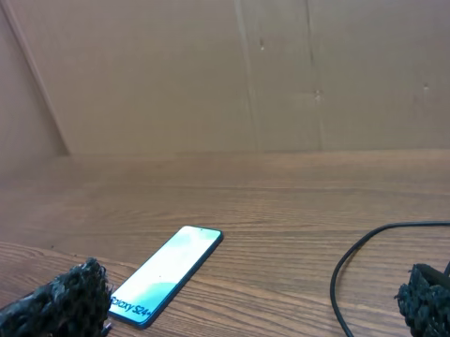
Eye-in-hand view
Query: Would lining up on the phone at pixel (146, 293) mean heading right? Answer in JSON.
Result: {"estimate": false}
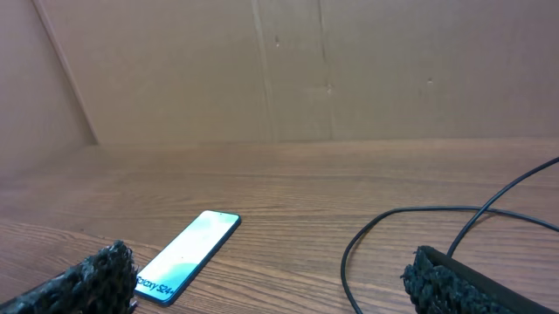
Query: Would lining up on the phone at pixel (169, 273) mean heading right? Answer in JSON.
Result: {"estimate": false}
